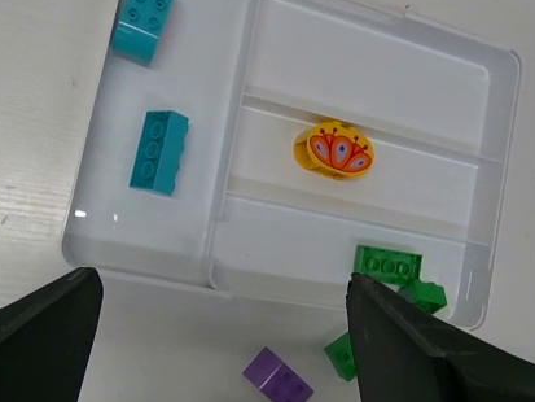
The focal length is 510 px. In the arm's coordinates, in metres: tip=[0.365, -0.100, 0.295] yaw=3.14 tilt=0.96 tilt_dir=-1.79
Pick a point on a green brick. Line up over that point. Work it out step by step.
Green brick: pixel (390, 266)
Where the gripper would land: (131, 257)
Gap right in the picture ≈ 0.234 m
Gap up in the picture ≈ -0.008 m
Picture right, in the arm's axes = (cos(yaw), sin(yaw)) = (cos(3.14), sin(3.14)) = (-1.000, 0.002)
Picture up, in the arm's axes = (-sin(yaw), cos(yaw)) = (-0.002, -1.000)
Move = gap right × picture right + gap up × picture up = 0.234 × (-1.000, 0.002) + (-0.008) × (-0.002, -1.000) = (-0.234, 0.008) m
New position = tip + move = (0.365, -0.100) + (-0.234, 0.008) = (0.131, -0.092) m
Distance to move = √((-0.234)² + 0.008²) = 0.234 m
Already lined up (within 0.02 m)? 0.234 ≥ 0.02, so no
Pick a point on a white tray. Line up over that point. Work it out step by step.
White tray: pixel (263, 55)
Where the gripper would land: (131, 257)
Gap right in the picture ≈ 0.109 m
Gap up in the picture ≈ 0.176 m
Picture right, in the arm's axes = (cos(yaw), sin(yaw)) = (cos(3.14), sin(3.14)) = (-1.000, 0.002)
Picture up, in the arm's axes = (-sin(yaw), cos(yaw)) = (-0.002, -1.000)
Move = gap right × picture right + gap up × picture up = 0.109 × (-1.000, 0.002) + 0.176 × (-0.002, -1.000) = (-0.109, -0.176) m
New position = tip + move = (0.365, -0.100) + (-0.109, -0.176) = (0.256, -0.276) m
Distance to move = √((-0.109)² + (-0.176)²) = 0.207 m
Already lined up (within 0.02 m)? 0.207 ≥ 0.02, so no
